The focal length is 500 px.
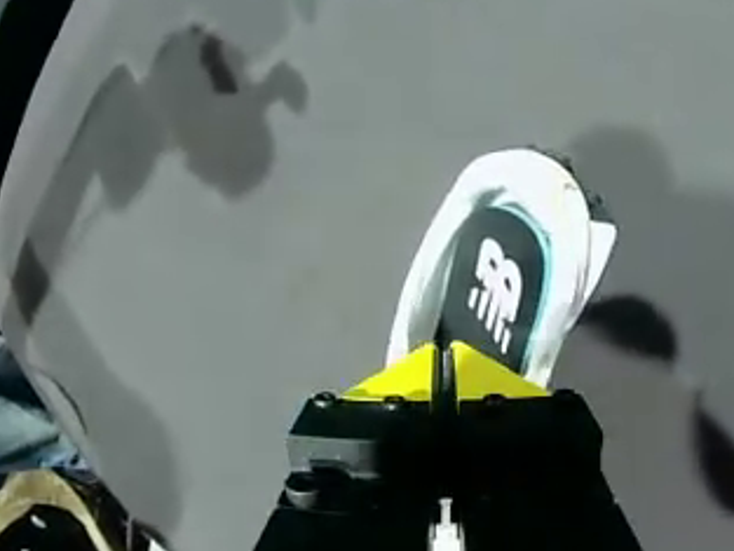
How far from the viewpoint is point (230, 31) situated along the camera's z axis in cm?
44.1

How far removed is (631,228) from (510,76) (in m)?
0.134

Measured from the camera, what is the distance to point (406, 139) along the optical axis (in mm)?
346

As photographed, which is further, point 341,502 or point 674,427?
point 674,427

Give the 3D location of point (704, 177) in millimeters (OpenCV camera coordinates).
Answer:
(207, -52, 251)

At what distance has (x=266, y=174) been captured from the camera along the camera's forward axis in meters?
0.405

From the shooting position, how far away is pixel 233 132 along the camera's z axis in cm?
42.6

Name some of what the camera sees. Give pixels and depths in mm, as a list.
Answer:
- dark insole [493,294]: 246 mm

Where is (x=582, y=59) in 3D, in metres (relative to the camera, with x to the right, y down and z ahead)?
(0.144, -0.142, 0.288)

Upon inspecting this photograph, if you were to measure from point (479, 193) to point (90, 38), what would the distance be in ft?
2.149

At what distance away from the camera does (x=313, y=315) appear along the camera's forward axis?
0.377 meters

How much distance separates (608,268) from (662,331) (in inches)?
2.11

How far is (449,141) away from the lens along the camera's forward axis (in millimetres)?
332

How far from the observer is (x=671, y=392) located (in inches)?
10.23

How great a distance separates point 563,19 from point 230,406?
1.332 ft

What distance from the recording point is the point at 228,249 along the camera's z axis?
420mm

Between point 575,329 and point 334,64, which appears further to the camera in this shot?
point 334,64

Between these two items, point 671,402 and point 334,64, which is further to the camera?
point 334,64
